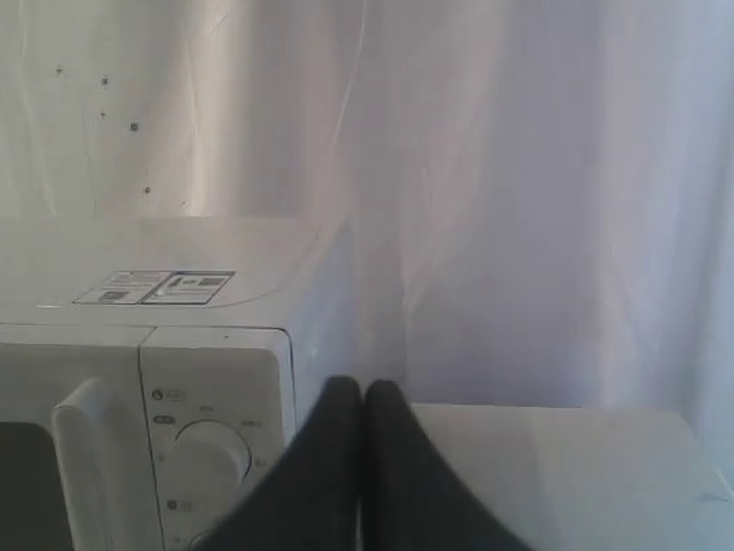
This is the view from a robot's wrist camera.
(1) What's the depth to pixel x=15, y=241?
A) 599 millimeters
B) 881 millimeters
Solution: A)
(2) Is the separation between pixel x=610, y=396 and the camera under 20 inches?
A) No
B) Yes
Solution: A)
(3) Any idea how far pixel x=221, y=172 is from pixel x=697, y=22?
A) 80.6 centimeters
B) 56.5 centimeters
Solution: B)
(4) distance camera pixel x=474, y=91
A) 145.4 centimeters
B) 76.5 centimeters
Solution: B)
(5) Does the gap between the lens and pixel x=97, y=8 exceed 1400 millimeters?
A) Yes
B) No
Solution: B)
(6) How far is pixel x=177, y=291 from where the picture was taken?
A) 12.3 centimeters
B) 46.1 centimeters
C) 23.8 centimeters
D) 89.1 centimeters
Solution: B)
